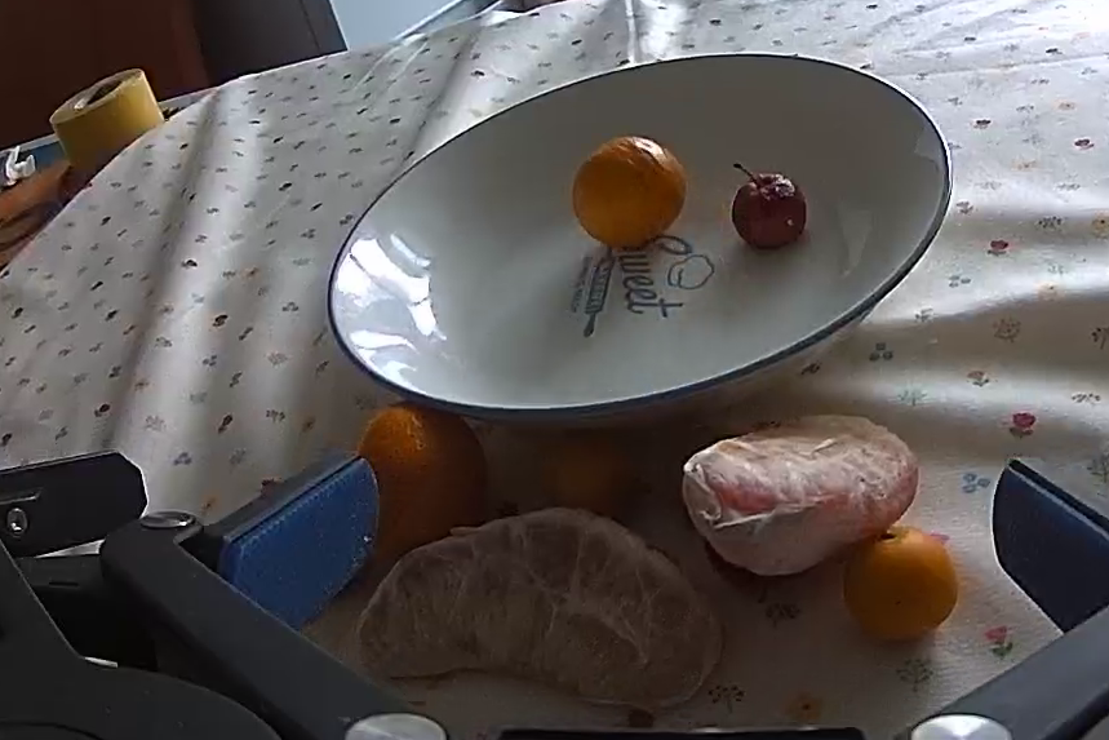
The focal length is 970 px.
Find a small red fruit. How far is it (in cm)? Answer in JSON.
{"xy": [771, 209], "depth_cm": 31.4}
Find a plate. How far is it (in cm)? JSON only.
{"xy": [470, 291], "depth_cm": 33.4}
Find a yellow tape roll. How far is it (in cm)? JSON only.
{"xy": [111, 110], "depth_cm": 57.0}
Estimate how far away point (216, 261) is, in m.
0.409
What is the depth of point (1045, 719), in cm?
5.8
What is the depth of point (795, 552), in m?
0.184
